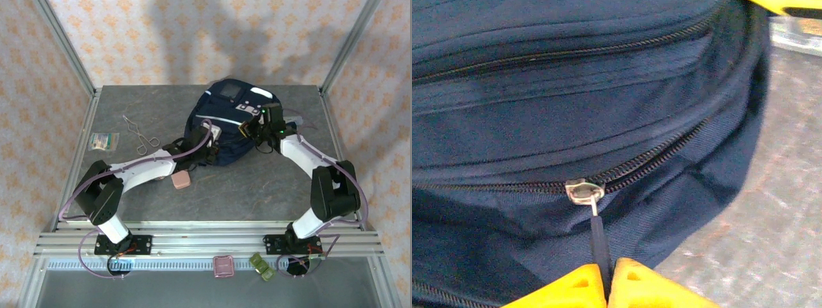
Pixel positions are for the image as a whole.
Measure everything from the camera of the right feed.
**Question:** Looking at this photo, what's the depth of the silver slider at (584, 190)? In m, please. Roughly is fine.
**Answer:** 0.13 meters.

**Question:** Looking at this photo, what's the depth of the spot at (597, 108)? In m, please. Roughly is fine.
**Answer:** 0.14 meters.

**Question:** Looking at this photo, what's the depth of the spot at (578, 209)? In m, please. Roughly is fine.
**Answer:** 0.14 meters.

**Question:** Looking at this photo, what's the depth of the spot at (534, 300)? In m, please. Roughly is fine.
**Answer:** 0.07 meters.

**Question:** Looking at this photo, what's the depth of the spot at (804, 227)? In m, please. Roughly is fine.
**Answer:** 0.24 meters.

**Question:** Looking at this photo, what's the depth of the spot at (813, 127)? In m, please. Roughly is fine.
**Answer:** 0.28 meters.

